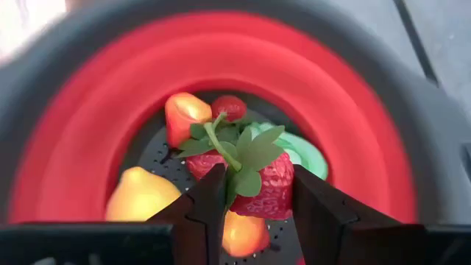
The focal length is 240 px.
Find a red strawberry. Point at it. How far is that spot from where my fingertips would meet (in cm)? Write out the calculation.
Where the fingertips would meet: pixel (258, 173), depth ≈ 10.9 cm
Red strawberry: pixel (228, 104), depth ≈ 16.0 cm
Forward = object depth - fingertip depth = 16.0 - 10.9 = 5.1 cm
Right of the fingertips ≈ -1.5 cm
Down from the fingertips ≈ -3.8 cm
Straight-line distance = √(forward² + right² + down²) = √(5.1² + (-1.5)² + (-3.8)²) = 6.5 cm
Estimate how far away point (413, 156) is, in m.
0.12
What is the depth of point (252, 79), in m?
0.15
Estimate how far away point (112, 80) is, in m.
0.12
